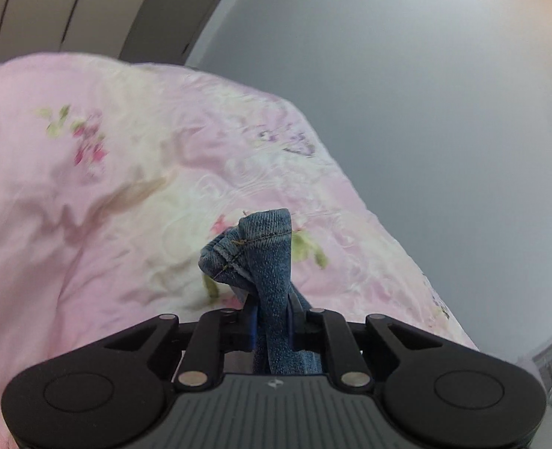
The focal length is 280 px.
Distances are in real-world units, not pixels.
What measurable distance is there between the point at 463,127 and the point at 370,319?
1821mm

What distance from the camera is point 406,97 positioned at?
151.6 cm

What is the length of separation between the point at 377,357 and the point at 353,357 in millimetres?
17

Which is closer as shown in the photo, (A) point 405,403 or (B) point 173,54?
(A) point 405,403

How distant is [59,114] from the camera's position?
0.767 feet

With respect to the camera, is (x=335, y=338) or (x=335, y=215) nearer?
(x=335, y=338)

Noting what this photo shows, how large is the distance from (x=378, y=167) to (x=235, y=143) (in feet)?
4.788

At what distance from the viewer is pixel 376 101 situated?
1637mm

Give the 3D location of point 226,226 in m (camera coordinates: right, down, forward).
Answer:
(-0.073, 0.003, 0.403)

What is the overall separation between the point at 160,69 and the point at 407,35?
1.679 meters

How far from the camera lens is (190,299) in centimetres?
29.3

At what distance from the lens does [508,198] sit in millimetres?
1278

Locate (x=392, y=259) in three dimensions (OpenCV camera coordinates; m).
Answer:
(0.259, 0.077, 0.568)

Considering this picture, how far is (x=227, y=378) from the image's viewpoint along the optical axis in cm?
6.0

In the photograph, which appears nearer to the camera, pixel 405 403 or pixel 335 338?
pixel 405 403

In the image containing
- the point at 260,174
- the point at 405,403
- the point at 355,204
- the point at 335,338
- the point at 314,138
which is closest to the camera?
the point at 405,403

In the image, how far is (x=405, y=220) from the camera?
172.0 centimetres

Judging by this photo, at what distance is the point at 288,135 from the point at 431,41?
4.859ft

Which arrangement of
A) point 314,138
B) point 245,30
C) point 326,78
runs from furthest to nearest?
point 245,30, point 326,78, point 314,138

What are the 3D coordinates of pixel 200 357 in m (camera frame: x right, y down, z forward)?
(-0.021, 0.037, 0.069)

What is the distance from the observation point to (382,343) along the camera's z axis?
7.8 centimetres

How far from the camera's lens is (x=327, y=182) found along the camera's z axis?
27.02 inches

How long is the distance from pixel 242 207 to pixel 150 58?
2.364m
